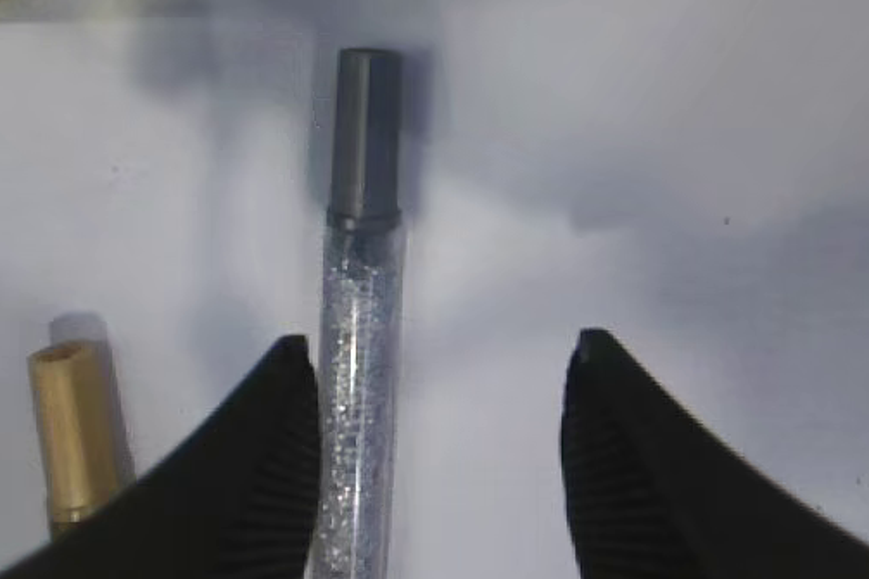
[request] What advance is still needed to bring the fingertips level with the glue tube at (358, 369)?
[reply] 3.4 cm
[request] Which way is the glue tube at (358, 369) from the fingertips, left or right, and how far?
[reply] left 1.4 cm
